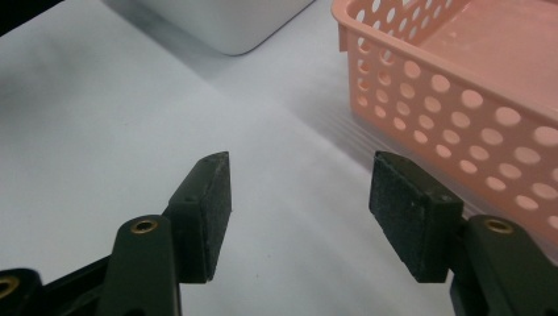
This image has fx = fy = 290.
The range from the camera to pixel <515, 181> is 5 inches.
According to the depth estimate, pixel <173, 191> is 8 inches from the camera.
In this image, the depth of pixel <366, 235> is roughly 7 inches.
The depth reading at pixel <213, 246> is 3 inches.
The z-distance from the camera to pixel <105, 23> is 14 inches.
